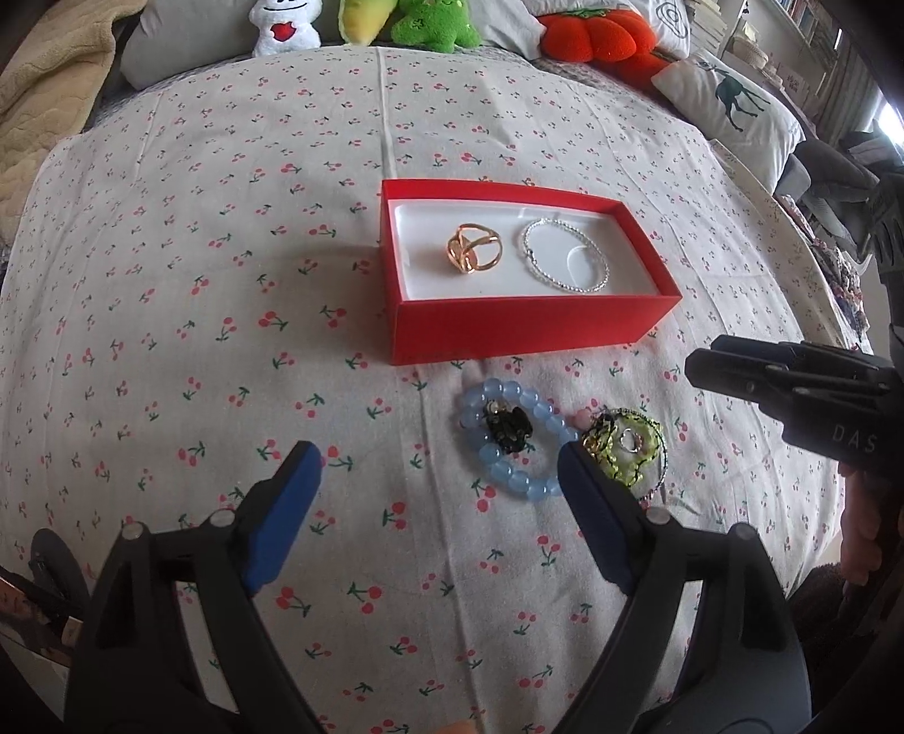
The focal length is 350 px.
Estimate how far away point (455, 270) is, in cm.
18.1
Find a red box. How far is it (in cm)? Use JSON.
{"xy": [431, 330], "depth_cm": 16.4}
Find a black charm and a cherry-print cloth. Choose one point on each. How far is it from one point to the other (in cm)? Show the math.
Black charm: pixel (509, 427), depth: about 18.0 cm
Cherry-print cloth: pixel (192, 319), depth: about 17.4 cm
Offset across the image: about 19.7 cm
Depth offset = 18.0 - 17.4 = 0.6 cm
Distance = sqrt(offset across the image^2 + depth offset^2) = sqrt(19.7^2 + 0.6^2) = 19.7 cm
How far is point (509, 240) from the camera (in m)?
0.201
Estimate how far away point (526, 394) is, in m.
0.193
